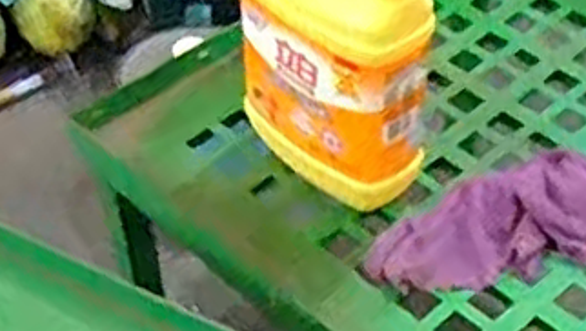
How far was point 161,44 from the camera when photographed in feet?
4.04

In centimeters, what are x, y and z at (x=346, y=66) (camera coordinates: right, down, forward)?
(3.5, -6.5, 70.7)

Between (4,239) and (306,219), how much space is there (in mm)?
213

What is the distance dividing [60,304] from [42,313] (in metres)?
0.01

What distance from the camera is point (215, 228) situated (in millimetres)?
776

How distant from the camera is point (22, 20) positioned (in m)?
1.42

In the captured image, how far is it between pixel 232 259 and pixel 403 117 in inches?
6.24

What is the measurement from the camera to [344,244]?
78.2 cm

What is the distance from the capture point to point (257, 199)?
2.656ft

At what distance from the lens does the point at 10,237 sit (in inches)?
29.05

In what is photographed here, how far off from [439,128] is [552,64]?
0.13m

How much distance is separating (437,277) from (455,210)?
0.05 metres

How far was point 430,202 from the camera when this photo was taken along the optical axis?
780mm

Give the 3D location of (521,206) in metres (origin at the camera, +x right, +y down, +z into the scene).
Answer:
(0.164, 0.029, 0.769)

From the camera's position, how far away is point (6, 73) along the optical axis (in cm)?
143.5

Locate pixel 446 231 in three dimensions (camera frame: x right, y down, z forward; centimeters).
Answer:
(10.9, 4.7, 76.0)

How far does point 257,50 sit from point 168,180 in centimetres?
12.3

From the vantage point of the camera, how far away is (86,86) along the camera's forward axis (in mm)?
1450
